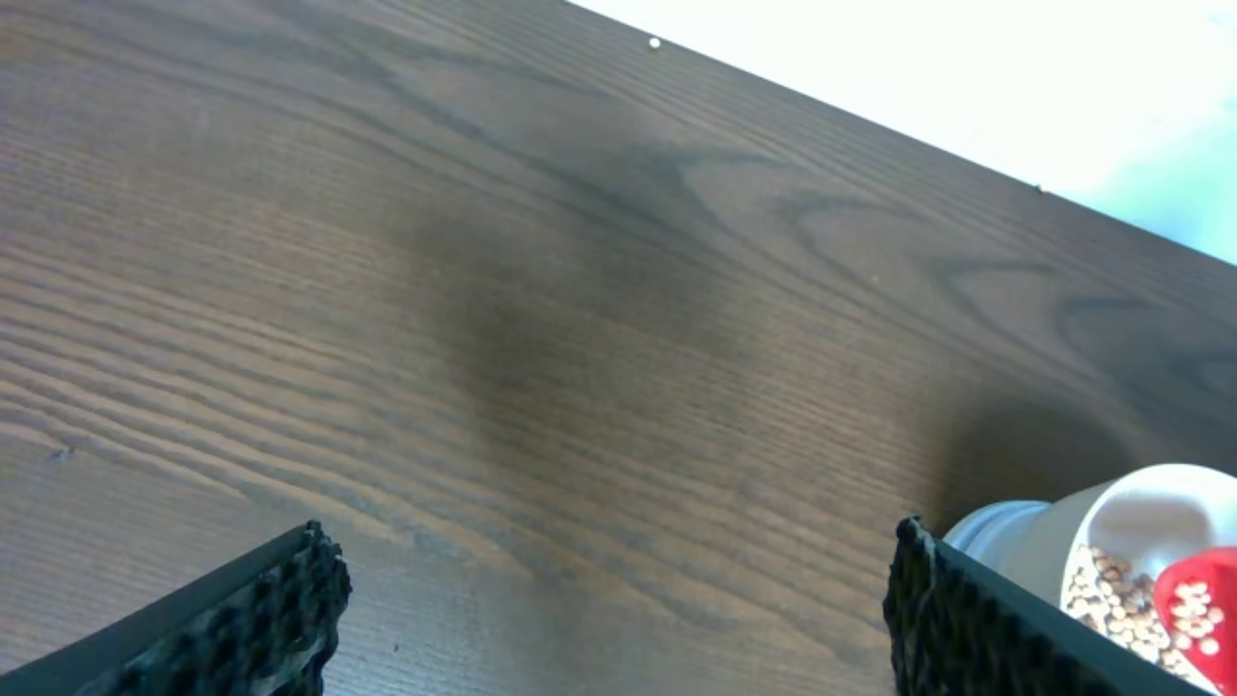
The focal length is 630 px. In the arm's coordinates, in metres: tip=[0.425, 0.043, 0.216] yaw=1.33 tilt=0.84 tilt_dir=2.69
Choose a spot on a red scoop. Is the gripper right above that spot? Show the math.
Red scoop: at (1187, 571)
Spot straight below the gripper: (512, 581)
Error right in the image ~ 0.268 m
Error up in the image ~ 0.007 m
Image right, in the arm's axes = (cos(yaw), sin(yaw)) = (cos(1.33), sin(1.33)) = (0.238, 0.971)
Image up, in the arm's axes = (-sin(yaw), cos(yaw)) = (-0.971, 0.238)
Move = error right * image right + error up * image up = 0.268 * (0.238, 0.971) + 0.007 * (-0.971, 0.238) = (0.057, 0.262) m
Goal = tip + move = (0.425, 0.043) + (0.057, 0.262) = (0.482, 0.305) m
Distance to move = sqrt(0.057**2 + 0.262**2) = 0.268 m
Lined up (within 0.02 m)? 0.268 >= 0.02, so no
